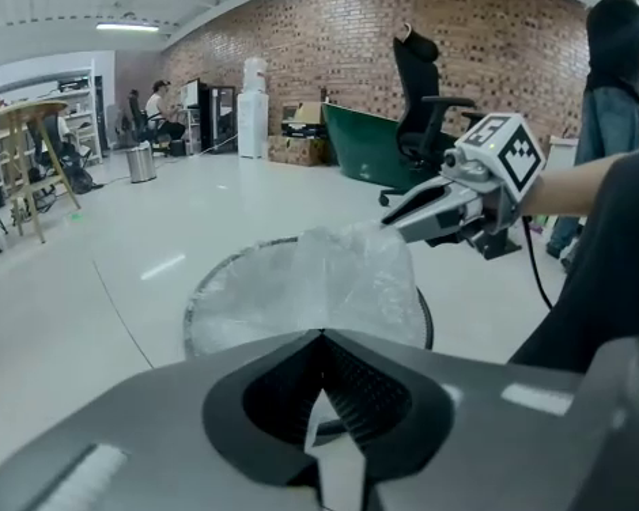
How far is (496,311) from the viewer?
0.526 metres

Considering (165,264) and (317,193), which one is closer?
(165,264)

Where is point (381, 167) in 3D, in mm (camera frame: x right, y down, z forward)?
(519, -730, 1574)

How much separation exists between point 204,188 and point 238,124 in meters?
1.546

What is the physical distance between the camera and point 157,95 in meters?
2.101

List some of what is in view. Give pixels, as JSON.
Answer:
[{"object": "brick wall", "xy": [494, 40]}]

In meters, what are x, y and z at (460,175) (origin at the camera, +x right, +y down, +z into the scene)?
(0.164, -0.090, 0.199)

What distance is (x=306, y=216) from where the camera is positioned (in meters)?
0.991

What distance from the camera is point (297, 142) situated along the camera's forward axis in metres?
2.022

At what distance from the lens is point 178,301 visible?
493 mm

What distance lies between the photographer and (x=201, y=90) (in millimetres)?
2301

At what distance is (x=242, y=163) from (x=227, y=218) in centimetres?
149.3

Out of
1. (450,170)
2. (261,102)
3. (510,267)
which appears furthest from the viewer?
(261,102)

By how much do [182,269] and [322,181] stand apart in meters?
1.300

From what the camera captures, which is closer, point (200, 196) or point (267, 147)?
point (200, 196)

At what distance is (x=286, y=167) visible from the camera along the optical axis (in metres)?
1.997

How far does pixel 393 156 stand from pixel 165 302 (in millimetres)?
1689

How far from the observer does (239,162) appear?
7.034 ft
